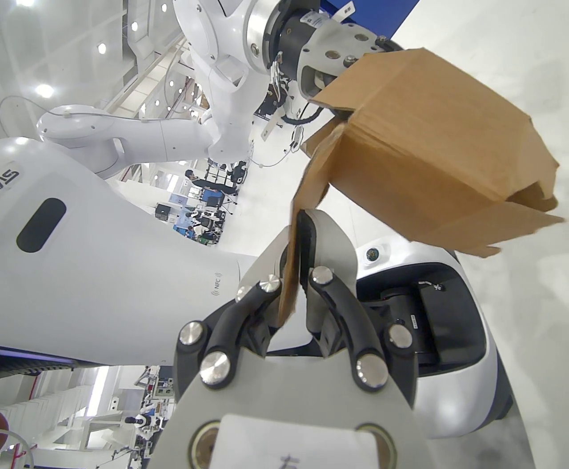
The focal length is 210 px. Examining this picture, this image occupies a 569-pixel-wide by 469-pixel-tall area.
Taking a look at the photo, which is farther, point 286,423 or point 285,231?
point 285,231

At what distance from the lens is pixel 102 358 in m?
0.25

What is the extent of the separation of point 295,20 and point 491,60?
0.30 metres

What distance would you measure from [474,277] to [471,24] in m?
0.40

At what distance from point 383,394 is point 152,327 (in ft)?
1.05

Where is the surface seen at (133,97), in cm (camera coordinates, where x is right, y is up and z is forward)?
(-376.7, 318.4, 489.2)

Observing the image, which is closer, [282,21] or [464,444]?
[282,21]

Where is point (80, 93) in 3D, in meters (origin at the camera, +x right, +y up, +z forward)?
(-4.049, 2.608, 3.746)

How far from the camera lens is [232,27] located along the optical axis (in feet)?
0.63

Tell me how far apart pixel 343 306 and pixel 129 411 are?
602.2 centimetres

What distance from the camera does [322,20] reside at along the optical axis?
0.17 m

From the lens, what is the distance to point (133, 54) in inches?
180.08

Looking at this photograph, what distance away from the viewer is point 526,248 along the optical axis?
0.679 feet

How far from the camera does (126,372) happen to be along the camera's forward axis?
13.471ft

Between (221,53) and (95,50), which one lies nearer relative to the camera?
(221,53)

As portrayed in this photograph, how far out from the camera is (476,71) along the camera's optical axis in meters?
0.29

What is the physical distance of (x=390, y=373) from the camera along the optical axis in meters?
0.06
